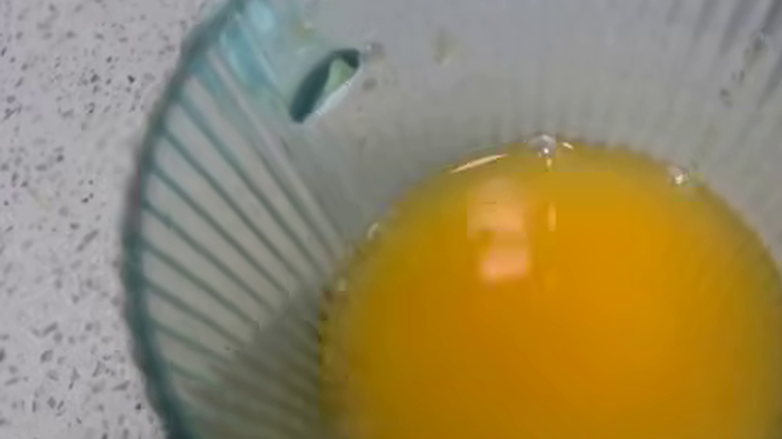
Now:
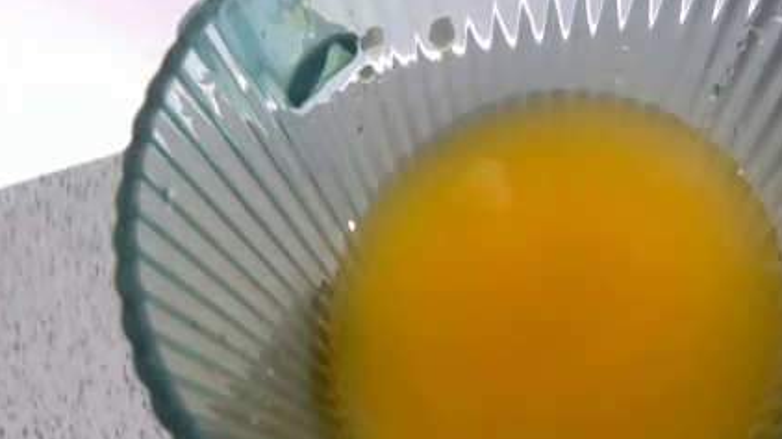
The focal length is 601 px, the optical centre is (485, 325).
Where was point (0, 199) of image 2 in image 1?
out of view
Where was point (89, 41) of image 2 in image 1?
out of view
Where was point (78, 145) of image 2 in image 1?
out of view
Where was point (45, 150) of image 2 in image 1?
out of view
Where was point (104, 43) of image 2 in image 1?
out of view
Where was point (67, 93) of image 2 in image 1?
out of view
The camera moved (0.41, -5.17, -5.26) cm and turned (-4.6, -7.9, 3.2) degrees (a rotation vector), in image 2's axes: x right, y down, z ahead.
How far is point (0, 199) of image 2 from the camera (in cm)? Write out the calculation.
In image 1: out of view, so can't triangulate
Depth by eye ~ 30.7 cm
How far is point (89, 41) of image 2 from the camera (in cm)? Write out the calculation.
In image 1: out of view, so can't triangulate
Depth by eye ~ 32.0 cm
